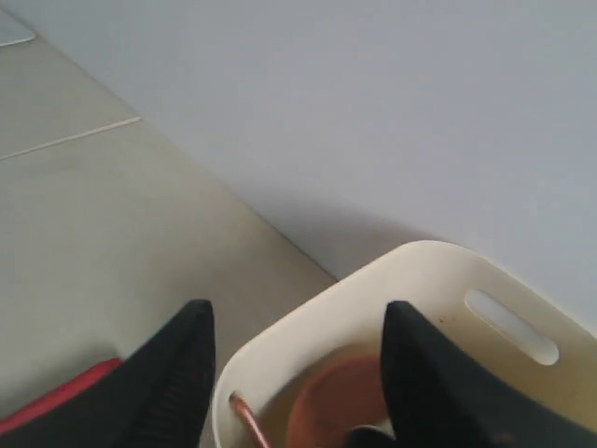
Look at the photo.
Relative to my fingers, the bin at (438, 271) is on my right.
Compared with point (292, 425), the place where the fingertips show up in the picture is higher.
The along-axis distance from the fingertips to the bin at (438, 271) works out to 23.4 centimetres.
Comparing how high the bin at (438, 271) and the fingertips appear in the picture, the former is higher.
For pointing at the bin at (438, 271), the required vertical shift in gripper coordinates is down.
